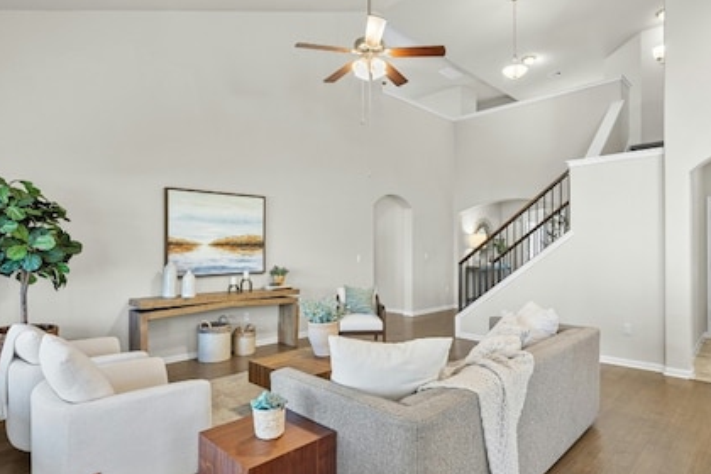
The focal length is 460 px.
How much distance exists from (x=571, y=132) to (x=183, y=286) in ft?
21.0

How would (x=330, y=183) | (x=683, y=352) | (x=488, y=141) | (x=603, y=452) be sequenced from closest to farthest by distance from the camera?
1. (x=603, y=452)
2. (x=683, y=352)
3. (x=330, y=183)
4. (x=488, y=141)

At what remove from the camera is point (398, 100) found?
8.03 m

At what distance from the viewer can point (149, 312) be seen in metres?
4.70

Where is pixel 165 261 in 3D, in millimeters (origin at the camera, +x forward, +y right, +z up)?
(5173, -2116, -280)

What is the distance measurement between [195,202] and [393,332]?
339cm

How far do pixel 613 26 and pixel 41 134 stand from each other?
26.6ft

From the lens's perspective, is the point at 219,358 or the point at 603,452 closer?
the point at 603,452

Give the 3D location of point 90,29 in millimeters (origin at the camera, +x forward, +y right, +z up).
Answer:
(4713, -2645, 2070)

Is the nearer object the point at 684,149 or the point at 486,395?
the point at 486,395

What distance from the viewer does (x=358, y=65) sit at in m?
4.00

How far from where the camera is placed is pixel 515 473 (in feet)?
6.83

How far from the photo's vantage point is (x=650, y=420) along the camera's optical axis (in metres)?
3.42

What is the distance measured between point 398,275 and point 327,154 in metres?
2.95

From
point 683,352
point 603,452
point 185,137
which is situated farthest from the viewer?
point 185,137

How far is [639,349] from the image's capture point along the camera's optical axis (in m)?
4.89

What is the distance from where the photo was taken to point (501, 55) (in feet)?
27.2

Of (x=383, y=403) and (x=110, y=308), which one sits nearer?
(x=383, y=403)

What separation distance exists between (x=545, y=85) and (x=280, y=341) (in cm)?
794

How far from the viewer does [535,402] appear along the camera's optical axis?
95.8 inches

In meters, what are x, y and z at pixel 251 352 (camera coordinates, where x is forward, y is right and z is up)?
(5.57, -1.26, -1.41)

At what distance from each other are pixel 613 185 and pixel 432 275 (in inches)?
166

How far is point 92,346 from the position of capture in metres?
3.61
